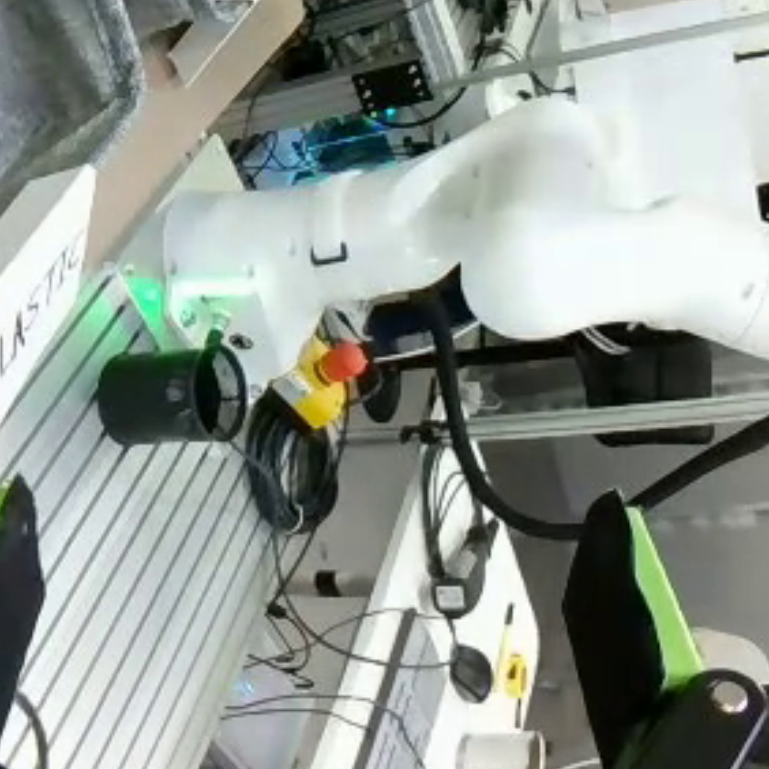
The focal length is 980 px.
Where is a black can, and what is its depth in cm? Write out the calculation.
Position in the image: (154, 396)
Endpoints: (96, 397), (243, 391)
Apparent size = √((243 − 96)² + (397 − 391)²) = 147 px
Real size ≈ 12.9 cm
Depth = focal length × real size / apparent size = 980 × 12.9 / 147 = 86.0 cm
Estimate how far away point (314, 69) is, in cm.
173.6
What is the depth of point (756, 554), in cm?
220.7
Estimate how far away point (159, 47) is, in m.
0.669
